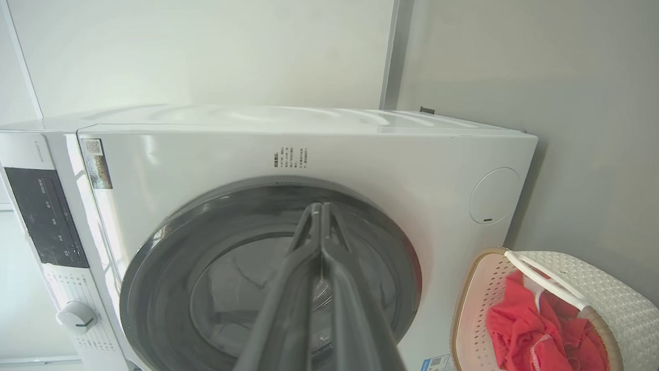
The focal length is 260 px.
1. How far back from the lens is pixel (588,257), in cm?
Roughly 37.8cm.
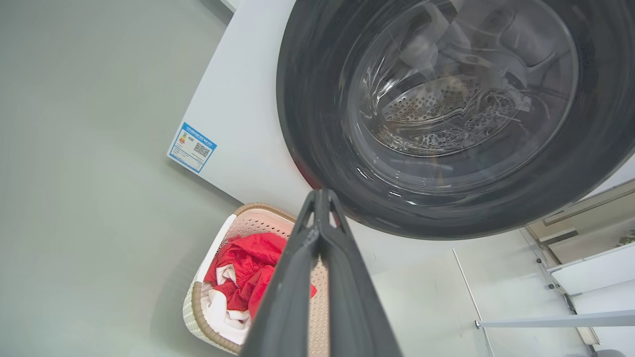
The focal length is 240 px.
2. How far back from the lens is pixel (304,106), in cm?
Roughly 33.2cm.
